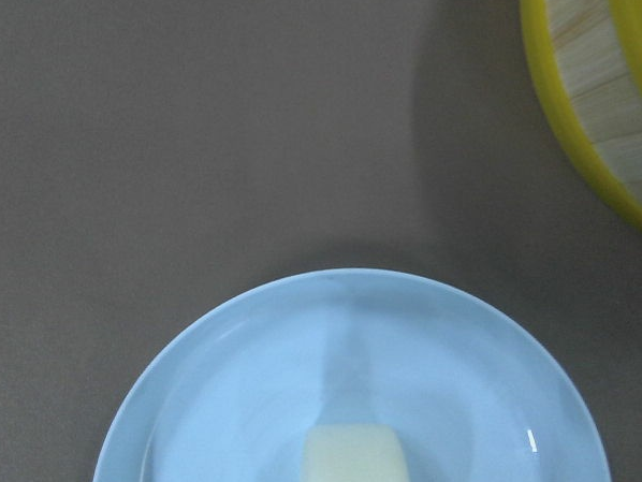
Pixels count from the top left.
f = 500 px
Q: Estimate how far the spot at pixel [463, 84] lies from the spot at pixel [24, 87] in the physical scene. Measure in mm. No need to be exact. Return JSON.
A: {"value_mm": 168}
Q: Check whether the distance from the camera to the spot at pixel [24, 87] is below 300mm. Return JSON.
A: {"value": true}
Q: Could you check if the spot at pixel [159, 110] is closer to the camera than 400mm? Return JSON.
A: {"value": true}
Q: Can you tell how far the spot at pixel [391, 233] is from the camera in mm? No need to be exact. Return JSON.
A: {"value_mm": 193}
Q: Would you say the spot at pixel [198, 201] lies more than 92mm from where the camera is? Return JSON.
A: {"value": true}
Q: I want to know how far the spot at pixel [391, 375] is from the camera. Measure in mm. No need to be exact. Return JSON.
A: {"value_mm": 191}
Q: So how far is the spot at pixel [63, 351] from the spot at pixel [159, 110] in mm? No need to be exact. Return JSON.
A: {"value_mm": 100}
Q: Please report the distance between the lens and the spot at pixel [63, 351]. Measure in mm. No need to be exact. Return JSON.
A: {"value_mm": 191}
